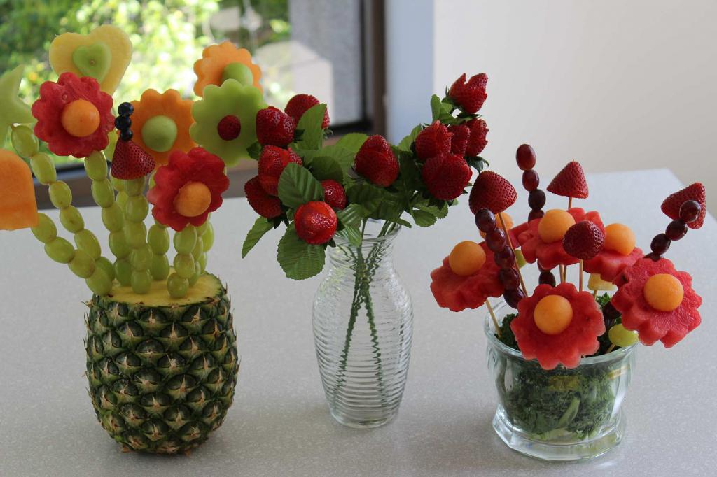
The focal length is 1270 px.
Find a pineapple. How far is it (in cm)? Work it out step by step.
Location: (161, 364)
Opposite edges: (148, 450), (164, 283)
Apparent span = sqrt((164 - 148)^2 + (450 - 283)^2) = 168 px
Physical span ≈ 14.5 cm
Depth = focal length * physical span / apparent span = 1270 * 14.5 / 168 = 109.6 cm
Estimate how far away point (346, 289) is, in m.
1.114
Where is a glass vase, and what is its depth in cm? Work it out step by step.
Location: (363, 329)
Opposite edges: (363, 426), (368, 222)
Apparent span = sqrt((368 - 363)^2 + (426 - 222)^2) = 204 px
Physical span ≈ 18.2 cm
Depth = focal length * physical span / apparent span = 1270 * 18.2 / 204 = 113.3 cm
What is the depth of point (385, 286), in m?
1.117
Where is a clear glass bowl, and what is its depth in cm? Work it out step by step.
Location: (559, 400)
Opposite edges: (494, 380), (624, 422)
Apparent span = sqrt((624 - 494)^2 + (422 - 380)^2) = 137 px
Physical span ≈ 11.9 cm
Depth = focal length * physical span / apparent span = 1270 * 11.9 / 137 = 110.3 cm
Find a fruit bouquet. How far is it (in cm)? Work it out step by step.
Location: (360, 231)
Opposite edges: (339, 420), (368, 137)
Apparent span = sqrt((368 - 339)^2 + (420 - 137)^2) = 284 px
Physical span ≈ 23.4 cm
Depth = focal length * physical span / apparent span = 1270 * 23.4 / 284 = 104.6 cm
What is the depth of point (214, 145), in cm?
105.9
